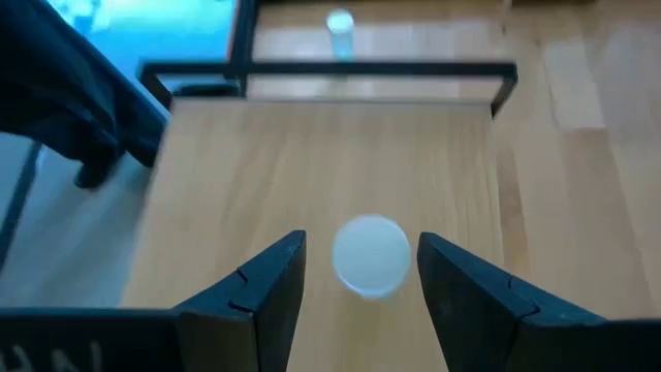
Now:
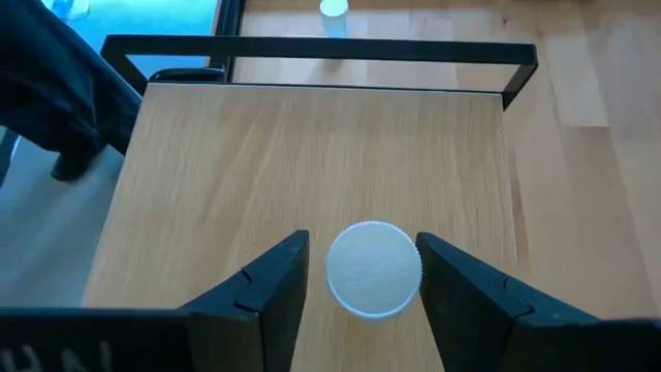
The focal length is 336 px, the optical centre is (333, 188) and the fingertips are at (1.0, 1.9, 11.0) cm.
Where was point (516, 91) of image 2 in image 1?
[501, 103]
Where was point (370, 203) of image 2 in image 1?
[370, 202]
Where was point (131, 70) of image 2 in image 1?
[160, 89]
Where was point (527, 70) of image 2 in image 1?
[509, 85]
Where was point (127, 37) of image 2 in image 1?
[162, 64]
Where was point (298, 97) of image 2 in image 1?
[308, 111]
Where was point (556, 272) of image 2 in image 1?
[553, 269]
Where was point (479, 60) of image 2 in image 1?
[468, 76]
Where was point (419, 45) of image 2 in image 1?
[413, 65]
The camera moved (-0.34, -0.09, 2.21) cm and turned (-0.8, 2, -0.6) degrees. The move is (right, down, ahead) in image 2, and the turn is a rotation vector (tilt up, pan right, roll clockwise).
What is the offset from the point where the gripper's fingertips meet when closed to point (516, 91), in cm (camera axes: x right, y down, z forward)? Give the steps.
In image 1: (501, 103)
Lens distortion: small
Without the rotation = (501, 103) rotated by (0.8, -2, 0.6) degrees = (488, 101)
Shift in x = 488 - 516 = -28 px
Pixels from centre = 488 - 333 = 155 px
Depth = (focal length * move right - pixels from centre * move ahead) / shift = (336 * (-0.34) - 155 * 2.21) / (-28) = (-114.24 - 342.55) / (-28) = -456.79 / (-28) = 16.3 cm
Right of the camera ≈ 9.0 cm
Down from the camera ≈ -4.8 cm
Offset = (right, down, depth) - fingertips = (9.0, -4.8, 16.3) - (1.0, 1.9, 11.0) = (8.0, -6.7, 5.3) cm
Between the fingers? no
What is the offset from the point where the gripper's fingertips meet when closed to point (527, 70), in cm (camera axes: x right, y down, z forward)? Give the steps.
In image 1: (509, 85)
Lens distortion: small
Without the rotation = (509, 85) rotated by (0.8, -2, 0.6) degrees = (496, 83)
Shift in x = 496 - 527 = -31 px
Pixels from centre = 496 - 333 = 163 px
Depth = (focal length * move right - pixels from centre * move ahead) / shift = (336 * (-0.34) - 163 * 2.21) / (-31) = (-114.24 - 360.23) / (-31) = -474.47 / (-31) = 15.3 cm
Right of the camera ≈ 9.0 cm
Down from the camera ≈ -5.4 cm
Offset = (right, down, depth) - fingertips = (9.0, -5.4, 15.3) - (1.0, 1.9, 11.0) = (8.0, -7.3, 4.3) cm
Between the fingers? no
